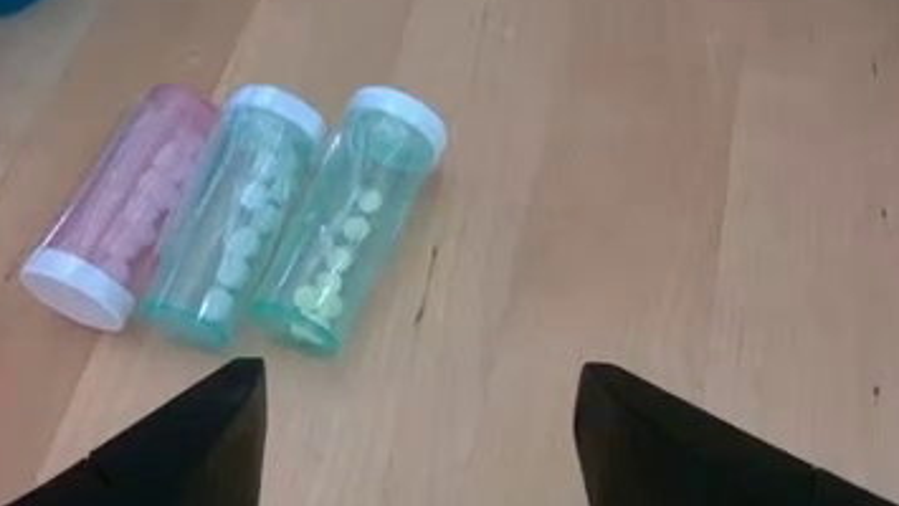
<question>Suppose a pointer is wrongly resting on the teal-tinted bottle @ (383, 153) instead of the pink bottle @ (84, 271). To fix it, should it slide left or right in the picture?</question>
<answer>Left</answer>
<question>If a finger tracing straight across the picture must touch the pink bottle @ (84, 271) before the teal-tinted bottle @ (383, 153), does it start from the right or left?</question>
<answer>Left</answer>
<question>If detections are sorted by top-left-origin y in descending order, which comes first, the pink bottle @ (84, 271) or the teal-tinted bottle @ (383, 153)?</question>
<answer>The pink bottle</answer>
